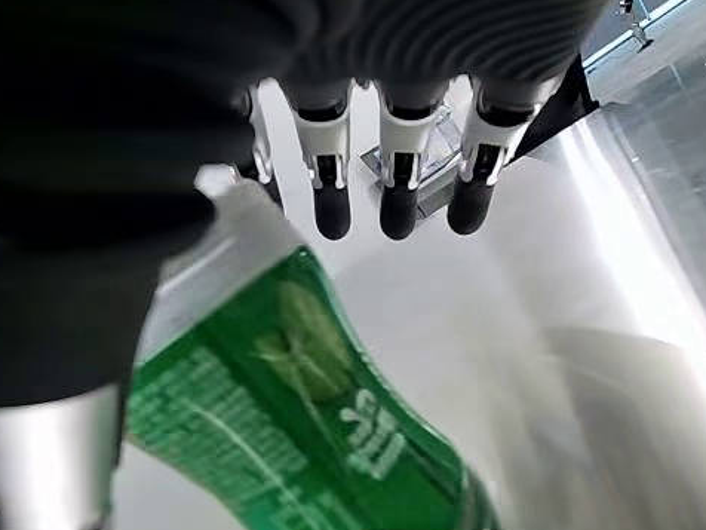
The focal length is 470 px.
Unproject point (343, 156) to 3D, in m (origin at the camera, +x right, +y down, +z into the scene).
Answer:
(-0.004, -0.040, 0.178)

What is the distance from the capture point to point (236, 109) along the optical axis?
0.063 m

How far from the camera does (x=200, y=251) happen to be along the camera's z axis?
0.104 m

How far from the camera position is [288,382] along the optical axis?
0.108 metres

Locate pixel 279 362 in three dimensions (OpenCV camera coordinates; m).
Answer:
(-0.017, 0.023, 0.107)

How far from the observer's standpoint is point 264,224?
111 mm

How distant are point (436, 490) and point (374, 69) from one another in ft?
0.358

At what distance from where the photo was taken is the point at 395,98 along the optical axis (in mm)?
150

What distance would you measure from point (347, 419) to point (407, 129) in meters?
0.101

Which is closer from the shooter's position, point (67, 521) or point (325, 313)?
point (67, 521)

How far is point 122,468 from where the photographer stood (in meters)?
0.322

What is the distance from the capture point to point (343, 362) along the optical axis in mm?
117

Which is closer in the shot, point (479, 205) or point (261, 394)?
point (261, 394)

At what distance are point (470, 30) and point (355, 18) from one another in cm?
2.0

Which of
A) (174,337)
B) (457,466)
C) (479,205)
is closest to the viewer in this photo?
(174,337)

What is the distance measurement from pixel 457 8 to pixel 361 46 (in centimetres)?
1.6

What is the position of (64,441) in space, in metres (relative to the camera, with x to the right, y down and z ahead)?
(-0.038, 0.023, 0.060)

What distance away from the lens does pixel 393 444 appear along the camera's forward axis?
12.3cm

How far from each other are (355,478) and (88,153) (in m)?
0.099

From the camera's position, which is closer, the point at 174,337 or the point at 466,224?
the point at 174,337

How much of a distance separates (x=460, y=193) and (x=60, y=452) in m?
0.153

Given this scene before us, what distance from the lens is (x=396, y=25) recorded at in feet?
0.254

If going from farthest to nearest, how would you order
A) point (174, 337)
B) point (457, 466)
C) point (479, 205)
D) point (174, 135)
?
point (479, 205) > point (457, 466) > point (174, 337) > point (174, 135)
